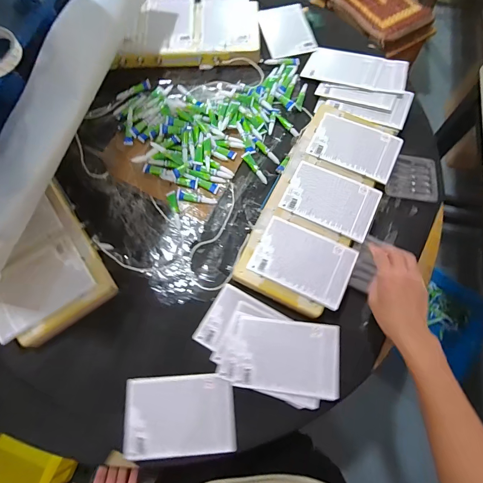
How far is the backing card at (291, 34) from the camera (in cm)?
80.5
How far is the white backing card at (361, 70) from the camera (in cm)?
75.1
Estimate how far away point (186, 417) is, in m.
0.52
